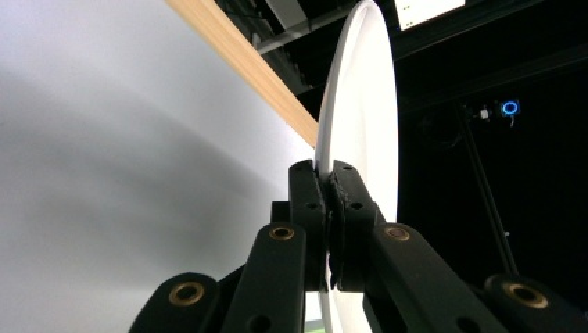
Query: how far away is point <580, 186> from the camera in this shot
Result: 1187 mm
Query: Check whether the distance from the camera to point <318, 57> is below 4000 mm.
Result: yes
Query: I'm trying to figure out if point <569, 204> or point <407, 21> is closer to the camera. Which?
Result: point <569, 204>
Query: Tell me the distance between the camera and point <473, 86>.
Result: 1421 mm
Query: Please report the distance between the lens and point <45, 158>.
Result: 133 mm
Query: Please compute the straight-line distance between point <407, 21> and point <45, 158>.
Result: 1967 mm
Query: Can you tell how far point <39, 272> is from the camera?
Result: 123 mm
